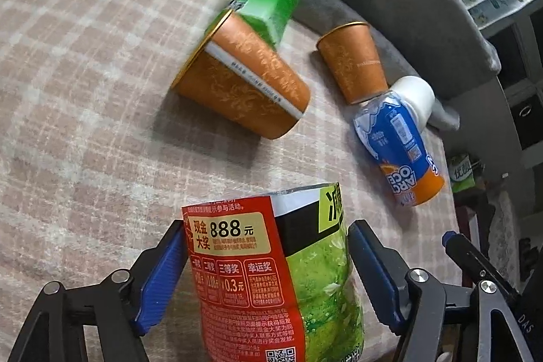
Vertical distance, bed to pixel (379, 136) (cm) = 3.5
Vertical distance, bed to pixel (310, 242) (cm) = 8.7
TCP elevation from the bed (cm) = 4.6
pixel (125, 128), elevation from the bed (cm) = 0.0
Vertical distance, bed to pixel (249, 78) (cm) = 5.1
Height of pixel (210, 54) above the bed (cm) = 5.5
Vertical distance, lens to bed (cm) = 15.8
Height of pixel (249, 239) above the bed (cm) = 8.0
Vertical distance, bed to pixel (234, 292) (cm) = 7.1
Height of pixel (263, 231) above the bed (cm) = 8.4
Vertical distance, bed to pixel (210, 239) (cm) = 6.8
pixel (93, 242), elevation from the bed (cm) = 0.0
